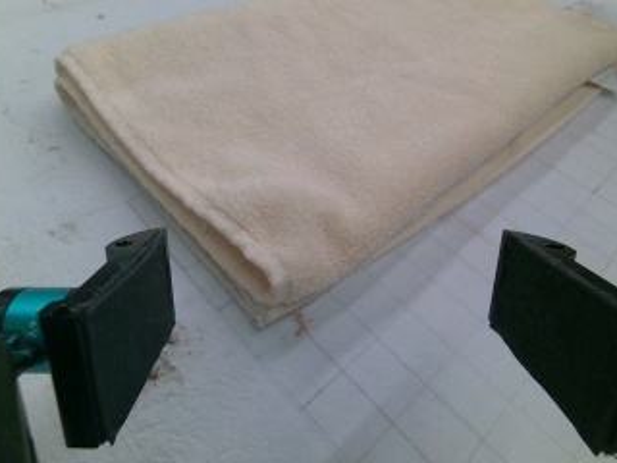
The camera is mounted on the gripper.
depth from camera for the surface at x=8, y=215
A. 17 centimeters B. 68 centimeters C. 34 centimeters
A. 17 centimeters
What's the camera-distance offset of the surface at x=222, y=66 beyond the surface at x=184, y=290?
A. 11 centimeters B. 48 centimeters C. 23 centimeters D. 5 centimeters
D. 5 centimeters
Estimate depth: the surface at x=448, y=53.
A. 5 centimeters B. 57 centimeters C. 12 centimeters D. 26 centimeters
D. 26 centimeters
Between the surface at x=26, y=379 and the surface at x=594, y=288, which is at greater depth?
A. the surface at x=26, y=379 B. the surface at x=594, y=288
A. the surface at x=26, y=379
